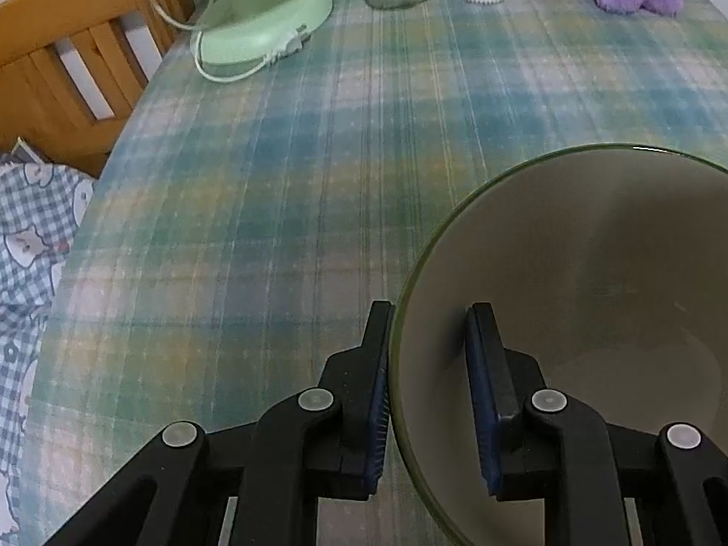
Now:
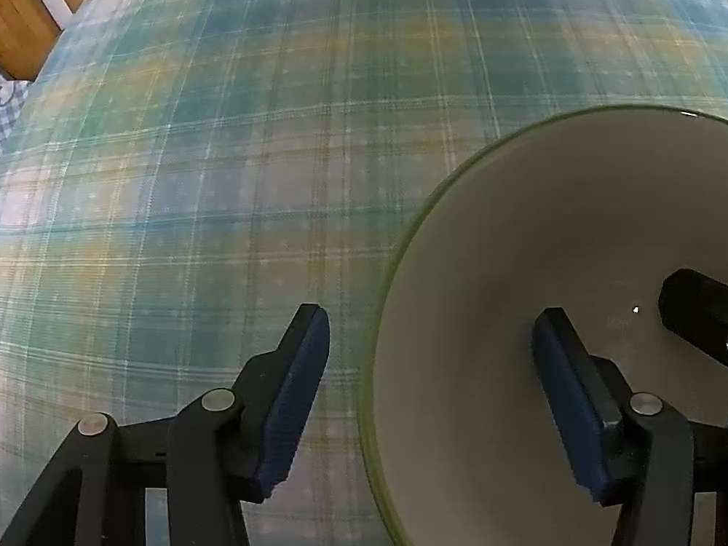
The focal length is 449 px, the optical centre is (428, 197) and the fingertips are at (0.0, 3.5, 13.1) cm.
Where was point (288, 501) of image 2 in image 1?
[346, 533]
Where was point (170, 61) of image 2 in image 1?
[227, 184]
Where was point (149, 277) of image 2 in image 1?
[228, 367]
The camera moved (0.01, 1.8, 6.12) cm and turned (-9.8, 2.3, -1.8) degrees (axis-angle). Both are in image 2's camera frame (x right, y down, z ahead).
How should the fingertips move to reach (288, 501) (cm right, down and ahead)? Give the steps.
Match in image 1: (346, 533)
Lens distortion: too large to triangulate
Depth ≈ 13.4 cm
Right of the camera ≈ -5.3 cm
Down from the camera ≈ 11.4 cm
From the fingertips = (right, down, depth) - fingertips = (-5.3, 11.4, 13.4) - (0.0, 3.5, 13.1) = (-5.3, 7.9, 0.3) cm
Is that point where the fingertips would close? no
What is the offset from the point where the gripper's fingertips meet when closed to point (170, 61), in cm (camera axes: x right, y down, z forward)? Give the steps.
Match in image 1: (227, 184)
Lens distortion: too large to triangulate
Depth ≈ 24.0 cm
Right of the camera ≈ -16.3 cm
Down from the camera ≈ -8.6 cm
From the fingertips = (right, down, depth) - fingertips = (-16.3, -8.6, 24.0) - (0.0, 3.5, 13.1) = (-16.3, -12.1, 10.9) cm
Is that point where the fingertips would close? no
